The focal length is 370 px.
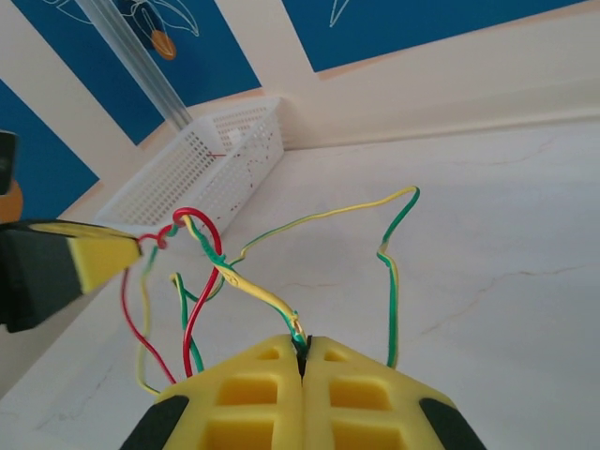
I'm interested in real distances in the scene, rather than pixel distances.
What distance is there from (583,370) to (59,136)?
82.2 cm

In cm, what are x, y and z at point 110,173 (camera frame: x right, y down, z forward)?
(-38.9, -10.6, 75.8)

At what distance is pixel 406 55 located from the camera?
1.677 feet

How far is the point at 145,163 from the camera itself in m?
0.817

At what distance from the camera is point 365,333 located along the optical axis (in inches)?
14.43

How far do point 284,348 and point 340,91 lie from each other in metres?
0.585

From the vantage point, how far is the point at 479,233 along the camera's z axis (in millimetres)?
388

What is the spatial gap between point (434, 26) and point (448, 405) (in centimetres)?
51.4

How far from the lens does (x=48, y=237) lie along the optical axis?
0.212 meters

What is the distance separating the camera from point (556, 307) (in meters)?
0.301

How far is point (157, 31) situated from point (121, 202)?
34.0 centimetres

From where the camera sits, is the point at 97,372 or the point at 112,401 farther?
the point at 97,372

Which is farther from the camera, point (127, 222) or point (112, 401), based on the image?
point (127, 222)

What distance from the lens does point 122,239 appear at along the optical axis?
23.4 centimetres

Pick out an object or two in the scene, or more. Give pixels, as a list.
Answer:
- twist (199, 235)
- yellow-and-green wire (258, 293)

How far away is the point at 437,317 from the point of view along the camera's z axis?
1.126 feet

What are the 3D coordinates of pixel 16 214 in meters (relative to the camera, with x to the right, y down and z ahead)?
(-0.493, -0.019, 0.638)

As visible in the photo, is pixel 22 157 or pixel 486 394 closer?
pixel 486 394
